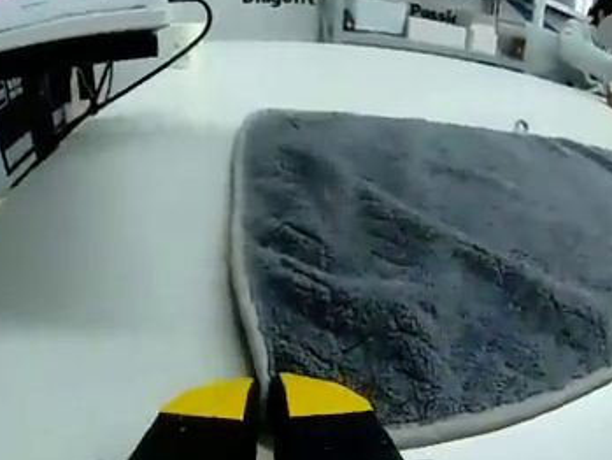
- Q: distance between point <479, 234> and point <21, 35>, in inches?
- 9.8 in
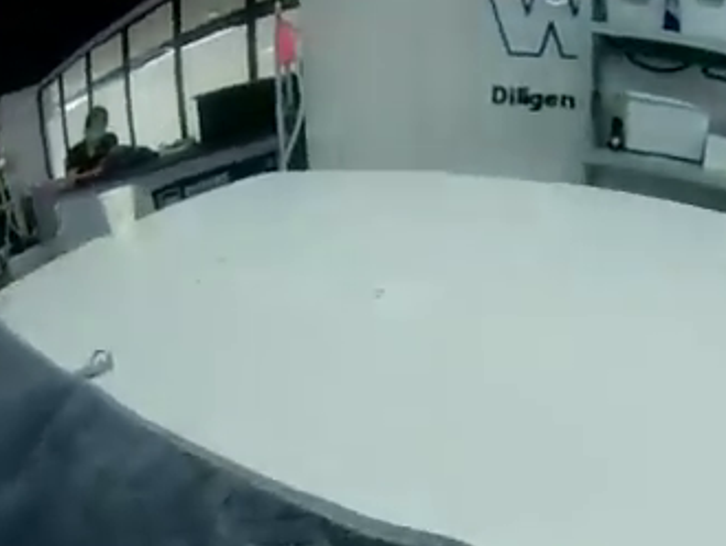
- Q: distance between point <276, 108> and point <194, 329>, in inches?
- 113.3 in
